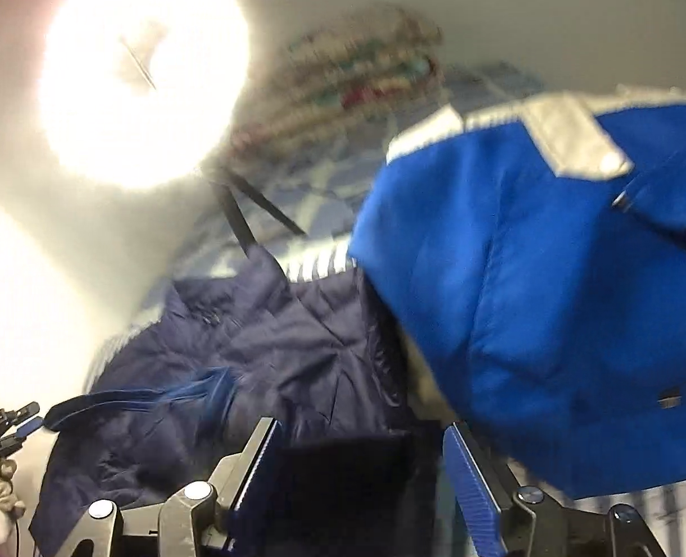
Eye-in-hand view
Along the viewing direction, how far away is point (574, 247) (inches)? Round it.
5 inches
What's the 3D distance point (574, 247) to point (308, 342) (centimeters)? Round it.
23 centimeters
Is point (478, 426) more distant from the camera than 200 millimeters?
No
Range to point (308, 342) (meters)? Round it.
0.31 meters
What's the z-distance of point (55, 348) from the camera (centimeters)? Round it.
49 centimeters
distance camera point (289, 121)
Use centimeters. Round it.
90 centimeters
